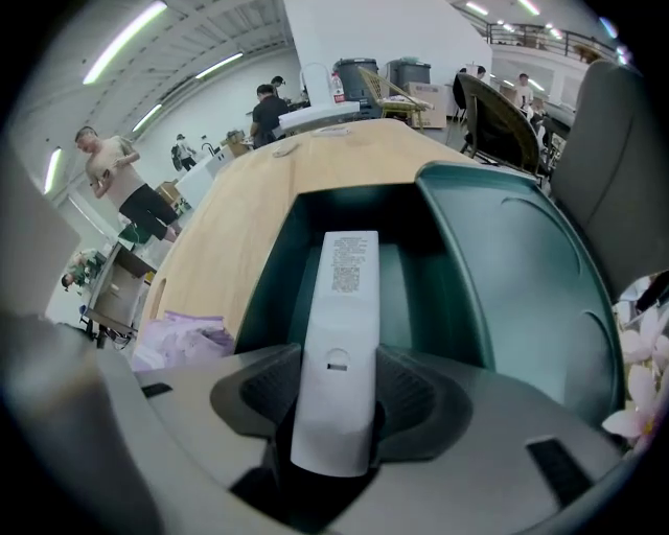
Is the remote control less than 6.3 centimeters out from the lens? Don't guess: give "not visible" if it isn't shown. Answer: no
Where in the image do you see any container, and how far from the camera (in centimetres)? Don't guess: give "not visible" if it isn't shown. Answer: (274, 268), 12 centimeters
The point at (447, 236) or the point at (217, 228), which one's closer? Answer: When the point at (217, 228) and the point at (447, 236) are compared by distance to the camera, the closer is the point at (447, 236).
